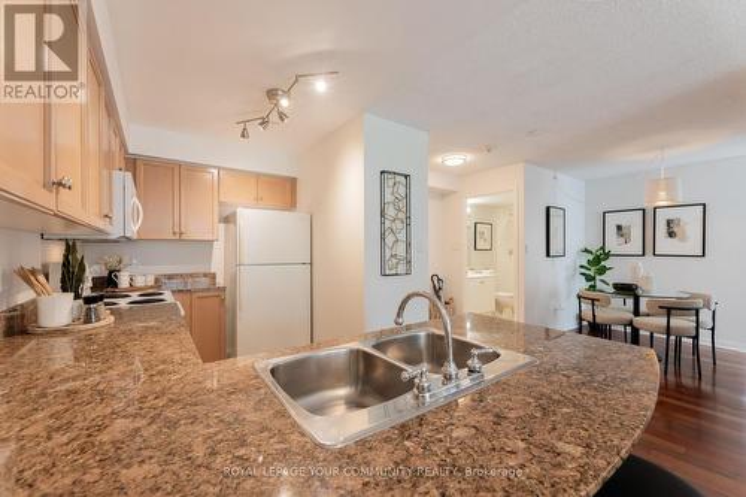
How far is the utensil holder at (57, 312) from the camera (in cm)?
141.9
